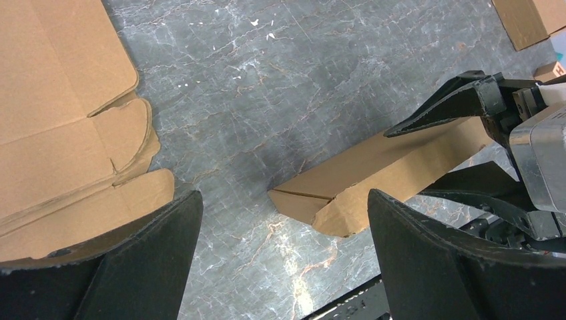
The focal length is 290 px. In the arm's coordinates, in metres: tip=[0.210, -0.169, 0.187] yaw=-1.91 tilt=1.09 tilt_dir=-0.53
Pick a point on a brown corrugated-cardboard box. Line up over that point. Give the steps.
Brown corrugated-cardboard box: pixel (396, 165)
Where the gripper would land: (231, 204)
Gap right in the image ≈ 0.110 m
Gap up in the image ≈ 0.028 m
Image right, in the arm's axes = (cos(yaw), sin(yaw)) = (cos(-1.91), sin(-1.91)) = (-0.333, -0.943)
Image up, in the arm's axes = (-sin(yaw), cos(yaw)) = (0.943, -0.333)
Move = gap right · image right + gap up · image up = 0.110 · (-0.333, -0.943) + 0.028 · (0.943, -0.333) = (-0.010, -0.113) m
Target = tip + move = (0.210, -0.169) + (-0.010, -0.113) = (0.200, -0.282) m
Distance to move = √((-0.010)² + (-0.113)²) = 0.113 m
Lined up already (within 0.02 m)? 0.113 ≥ 0.02, so no
